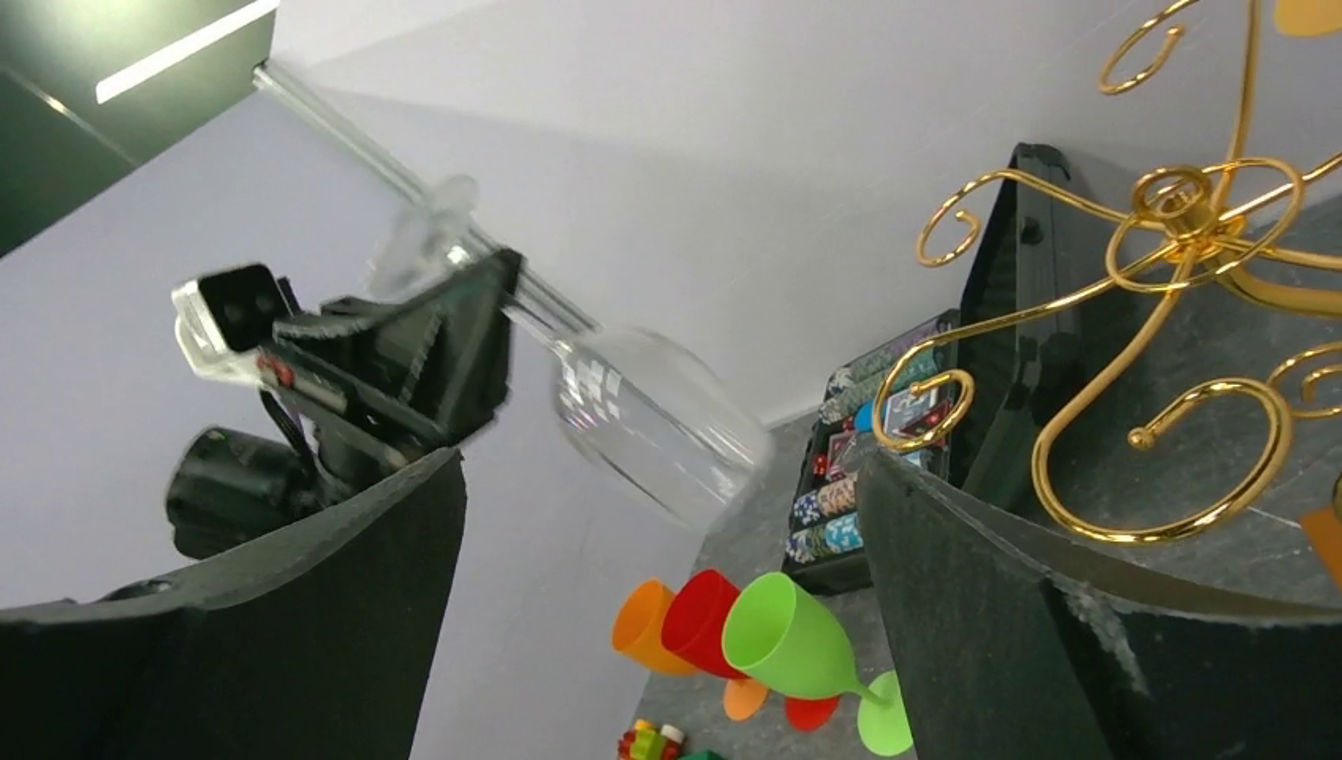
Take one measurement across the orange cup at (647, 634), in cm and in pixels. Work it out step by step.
Physical size ~ 8.8 cm
Opposite edges: (633, 591), (659, 671)
Size in the image = sqrt((659 - 633)**2 + (671 - 591)**2) = 84 px
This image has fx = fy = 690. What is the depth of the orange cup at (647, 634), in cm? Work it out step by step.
Distance = focal length * physical size / size in the image = 690 * 8.8 / 84 = 72.3 cm
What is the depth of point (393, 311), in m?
0.307
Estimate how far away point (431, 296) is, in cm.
30.2
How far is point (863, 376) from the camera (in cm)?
87.6
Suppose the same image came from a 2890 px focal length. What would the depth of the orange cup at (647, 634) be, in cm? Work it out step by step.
Distance = focal length * physical size / size in the image = 2890 * 8.8 / 84 = 302.8 cm
